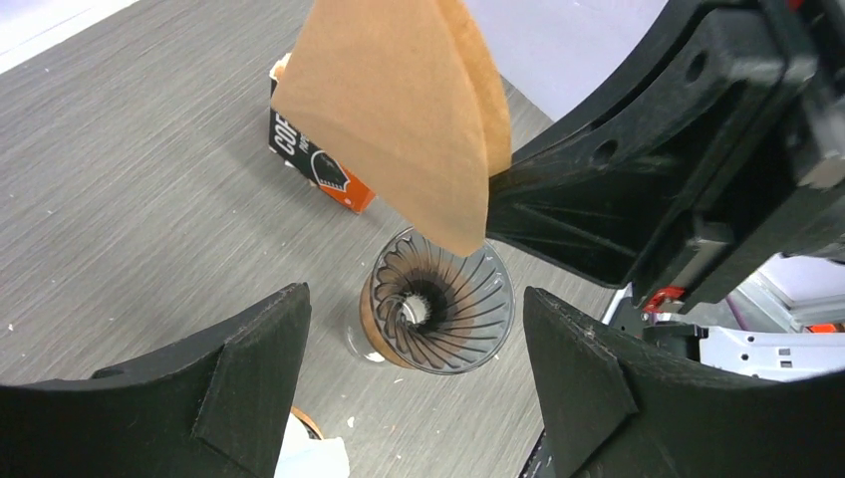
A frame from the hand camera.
How deep is the filter near (399, 111) relative to the fingertips, in the gripper's pointing direction?
Approximately 1.6 inches.
L/R offset to the filter near (399, 111) from the tips?
Close to 0.2 inches left.
Tool tip moves 2 inches along its heading. Still short of the empty dripper near (439, 300) afterwards? True or false?
True.
Should the TCP slide left or right to align with the empty dripper near (439, 300)?
That's right.
